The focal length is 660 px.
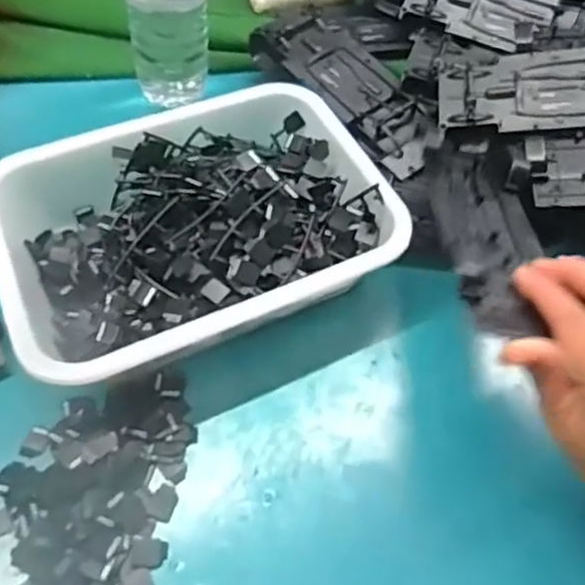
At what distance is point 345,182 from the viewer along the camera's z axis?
1.499 ft

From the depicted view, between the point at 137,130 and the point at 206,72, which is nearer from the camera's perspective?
the point at 137,130

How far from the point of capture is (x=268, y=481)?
390 millimetres

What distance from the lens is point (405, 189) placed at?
489mm

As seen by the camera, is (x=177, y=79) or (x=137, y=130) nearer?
(x=137, y=130)

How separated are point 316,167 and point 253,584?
0.863 ft

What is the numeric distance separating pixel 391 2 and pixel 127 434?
1.468 feet

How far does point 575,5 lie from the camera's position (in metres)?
0.553

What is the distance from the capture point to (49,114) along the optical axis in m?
0.546

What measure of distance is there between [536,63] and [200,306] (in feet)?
1.030

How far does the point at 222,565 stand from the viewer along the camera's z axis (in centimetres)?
36.6

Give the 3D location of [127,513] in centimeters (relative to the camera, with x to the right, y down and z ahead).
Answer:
(-8.8, 11.8, 37.0)

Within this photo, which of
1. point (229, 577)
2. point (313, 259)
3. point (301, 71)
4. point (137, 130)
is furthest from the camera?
point (301, 71)

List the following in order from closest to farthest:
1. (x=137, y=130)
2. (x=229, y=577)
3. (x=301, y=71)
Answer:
(x=229, y=577), (x=137, y=130), (x=301, y=71)

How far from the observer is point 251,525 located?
14.81 inches

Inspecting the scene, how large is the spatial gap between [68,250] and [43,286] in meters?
0.032

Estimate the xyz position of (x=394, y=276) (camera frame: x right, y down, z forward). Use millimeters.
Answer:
(74, -12, 470)

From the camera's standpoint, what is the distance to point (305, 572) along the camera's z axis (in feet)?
1.192

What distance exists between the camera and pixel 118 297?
0.426 meters

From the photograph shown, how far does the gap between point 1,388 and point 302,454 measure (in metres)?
0.187

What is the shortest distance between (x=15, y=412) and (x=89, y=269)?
9.8 centimetres

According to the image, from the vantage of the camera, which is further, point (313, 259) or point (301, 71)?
point (301, 71)

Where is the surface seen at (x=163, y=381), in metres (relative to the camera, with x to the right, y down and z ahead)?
(-0.080, 0.055, 0.421)
